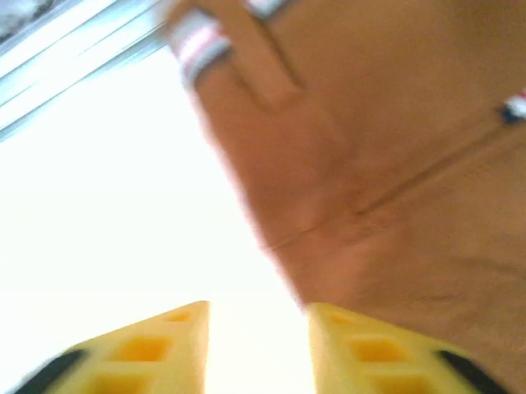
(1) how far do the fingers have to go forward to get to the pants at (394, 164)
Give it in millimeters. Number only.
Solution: 63
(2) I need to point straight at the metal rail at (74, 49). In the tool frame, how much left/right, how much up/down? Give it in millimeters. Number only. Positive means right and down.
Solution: [-90, -69]
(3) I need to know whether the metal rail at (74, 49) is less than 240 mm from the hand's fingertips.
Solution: Yes.
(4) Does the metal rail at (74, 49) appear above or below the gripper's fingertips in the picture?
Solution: Above.
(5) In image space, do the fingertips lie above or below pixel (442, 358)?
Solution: Above.
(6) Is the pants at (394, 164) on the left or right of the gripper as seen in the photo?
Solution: right
